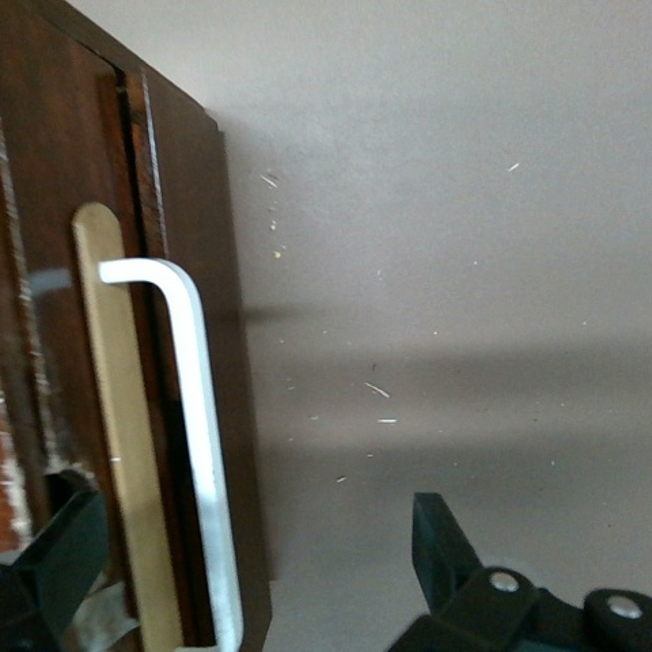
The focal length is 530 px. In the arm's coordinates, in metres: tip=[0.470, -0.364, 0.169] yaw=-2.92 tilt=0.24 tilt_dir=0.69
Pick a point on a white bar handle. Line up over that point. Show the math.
White bar handle: pixel (203, 435)
Going straight down, the gripper lands at: (310, 377)
Offset right in the picture: about -0.018 m
Offset up in the picture: about 0.021 m, ignoring height (the point only appears below the landing spot because of the viewpoint)
Picture right, in the arm's axes = (cos(yaw), sin(yaw)) = (cos(-2.92), sin(-2.92)) = (-0.976, -0.220)
Picture up, in the arm's axes = (-sin(yaw), cos(yaw)) = (0.220, -0.976)
Move = offset right * picture right + offset up * picture up = -0.018 * (-0.976, -0.220) + 0.021 * (0.220, -0.976) = (0.022, -0.017) m
Goal = tip + move = (0.470, -0.364) + (0.022, -0.017) = (0.492, -0.381) m
Length of the move = sqrt(0.022^2 + (-0.017)^2) = 0.028 m
Lined up already (within 0.02 m)? 0.028 >= 0.02, so no
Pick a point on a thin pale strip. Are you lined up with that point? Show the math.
Thin pale strip: pixel (121, 450)
Going straight down, the gripper lands at: (310, 377)
Offset right in the picture: about -0.040 m
Offset up in the picture: about 0.021 m, ignoring height (the point only appears below the landing spot because of the viewpoint)
Picture right, in the arm's axes = (cos(yaw), sin(yaw)) = (cos(-2.92), sin(-2.92)) = (-0.976, -0.220)
Picture up, in the arm's axes = (-sin(yaw), cos(yaw)) = (0.220, -0.976)
Move = offset right * picture right + offset up * picture up = -0.040 * (-0.976, -0.220) + 0.021 * (0.220, -0.976) = (0.044, -0.012) m
Goal = tip + move = (0.470, -0.364) + (0.044, -0.012) = (0.514, -0.376) m
Length of the move = sqrt(0.044^2 + (-0.012)^2) = 0.046 m
Lined up (within 0.02 m)? 0.046 >= 0.02, so no
